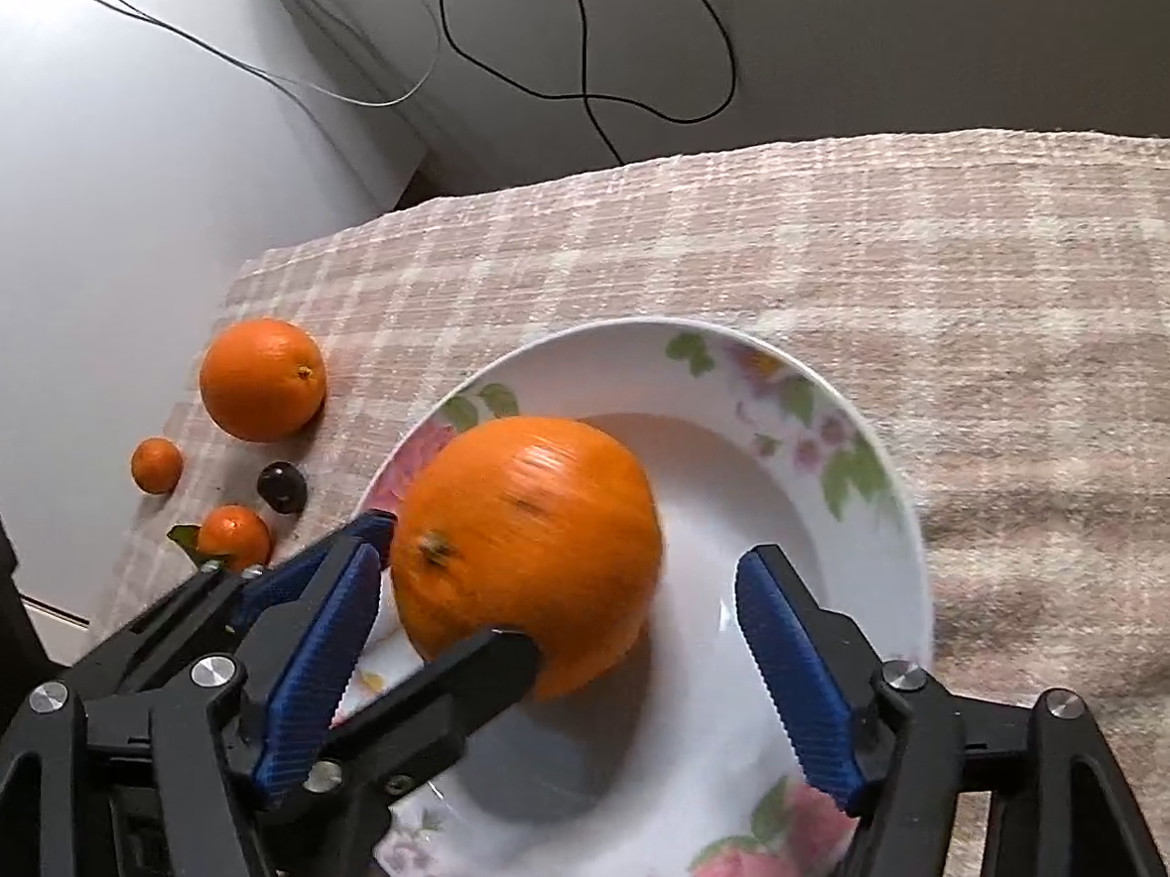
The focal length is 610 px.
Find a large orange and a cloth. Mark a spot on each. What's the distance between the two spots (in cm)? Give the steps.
Large orange: pixel (529, 525), depth ≈ 12.2 cm
Cloth: pixel (975, 313), depth ≈ 15.5 cm
Difference across the image ≈ 14.4 cm
Depth difference = 15.5 − 12.2 = 3.3 cm
Straight-line distance = √(difference across the image² + depth difference²) = √(14.4² + 3.3²) = 14.8 cm
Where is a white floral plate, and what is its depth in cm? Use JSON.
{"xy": [634, 820], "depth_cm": 12.8}
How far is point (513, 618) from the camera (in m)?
0.116
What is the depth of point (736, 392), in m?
0.158
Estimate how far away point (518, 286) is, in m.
0.269
